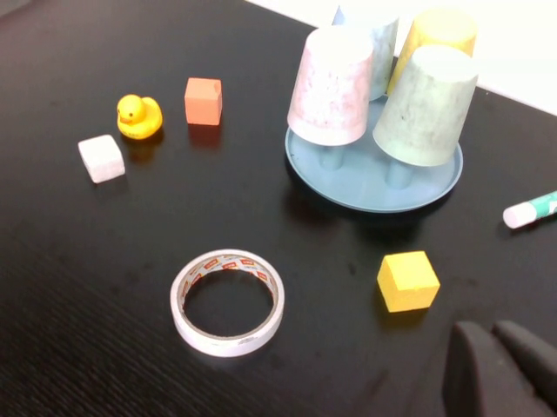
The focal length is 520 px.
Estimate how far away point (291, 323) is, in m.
0.434
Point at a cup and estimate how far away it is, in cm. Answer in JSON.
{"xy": [426, 106], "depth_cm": 44.4}
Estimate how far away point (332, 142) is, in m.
0.506
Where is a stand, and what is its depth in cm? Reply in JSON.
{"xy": [374, 194], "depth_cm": 53.2}
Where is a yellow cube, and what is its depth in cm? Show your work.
Position in the image: (408, 280)
Edge pixels: (378, 286), (436, 277)
Size in pixels = √((436 − 378)² + (286 − 277)²) = 59 px
Real size ≈ 5.0 cm
Depth = focal length × real size / size in pixels = 520 × 5.0 / 59 = 44.1 cm
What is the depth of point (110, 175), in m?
0.530
